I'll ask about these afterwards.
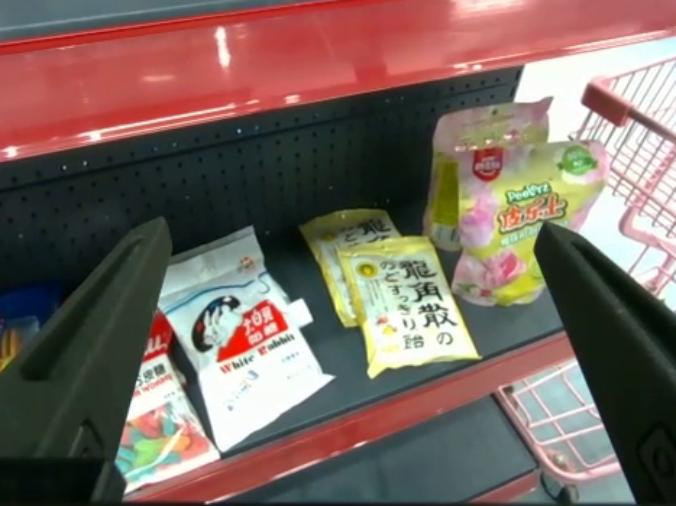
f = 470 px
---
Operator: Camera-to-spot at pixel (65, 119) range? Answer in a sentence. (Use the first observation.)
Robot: The scene depth at the spot at pixel (65, 119) is 178 mm.
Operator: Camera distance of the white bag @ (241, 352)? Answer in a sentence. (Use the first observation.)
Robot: Seen from the camera, the white bag @ (241, 352) lies at a depth of 506 mm.
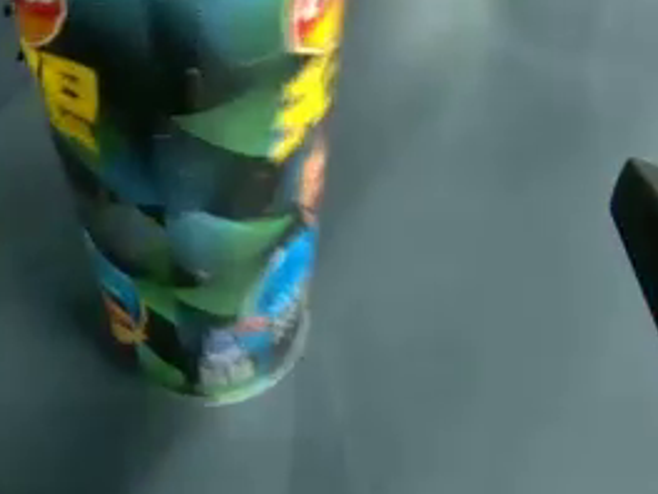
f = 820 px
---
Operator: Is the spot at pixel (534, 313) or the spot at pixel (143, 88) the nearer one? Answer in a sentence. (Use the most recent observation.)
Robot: Between the spot at pixel (534, 313) and the spot at pixel (143, 88), the one closer to the camera is the spot at pixel (143, 88).
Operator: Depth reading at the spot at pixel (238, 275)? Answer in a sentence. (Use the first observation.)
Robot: The spot at pixel (238, 275) lies at roughly 562 mm from the camera.
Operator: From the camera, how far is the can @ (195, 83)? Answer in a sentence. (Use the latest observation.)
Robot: The estimated depth of the can @ (195, 83) from the camera is 152 mm.
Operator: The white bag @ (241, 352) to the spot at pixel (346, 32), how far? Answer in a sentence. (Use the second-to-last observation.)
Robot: Measured point to point, the white bag @ (241, 352) and the spot at pixel (346, 32) are 379 mm apart.
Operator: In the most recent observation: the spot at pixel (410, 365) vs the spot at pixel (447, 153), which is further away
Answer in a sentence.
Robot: Comparing how far the spot at pixel (410, 365) and the spot at pixel (447, 153) are from the camera, the farther is the spot at pixel (447, 153).
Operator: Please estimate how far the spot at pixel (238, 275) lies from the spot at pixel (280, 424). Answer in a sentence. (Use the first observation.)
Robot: The distance of the spot at pixel (238, 275) from the spot at pixel (280, 424) is about 179 mm.
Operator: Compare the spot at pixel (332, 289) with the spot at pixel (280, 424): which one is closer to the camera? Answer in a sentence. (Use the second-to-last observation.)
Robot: Of the spot at pixel (280, 424) and the spot at pixel (332, 289), the one nearer the lens is the spot at pixel (280, 424).
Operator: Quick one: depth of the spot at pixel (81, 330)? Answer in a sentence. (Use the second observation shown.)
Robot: The spot at pixel (81, 330) has a depth from the camera of 283 mm.
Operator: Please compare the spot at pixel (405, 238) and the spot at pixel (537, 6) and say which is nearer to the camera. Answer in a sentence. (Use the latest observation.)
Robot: Between the spot at pixel (537, 6) and the spot at pixel (405, 238), the nearer to the camera turns out to be the spot at pixel (405, 238).
